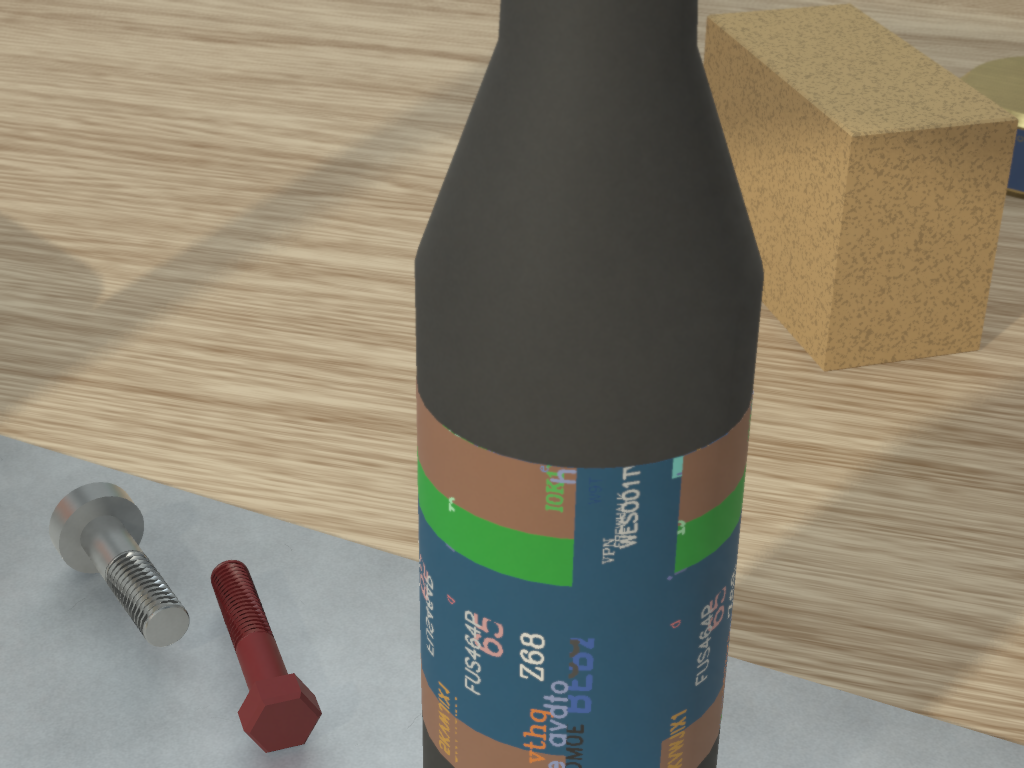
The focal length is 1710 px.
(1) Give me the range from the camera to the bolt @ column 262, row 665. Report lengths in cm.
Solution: 39.5 cm
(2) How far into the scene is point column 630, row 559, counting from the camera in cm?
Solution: 29.1 cm
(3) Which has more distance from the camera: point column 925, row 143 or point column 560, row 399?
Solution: Point column 925, row 143
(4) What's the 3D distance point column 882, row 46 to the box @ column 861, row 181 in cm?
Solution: 8.4 cm
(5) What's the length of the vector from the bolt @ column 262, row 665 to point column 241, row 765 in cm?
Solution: 2.3 cm
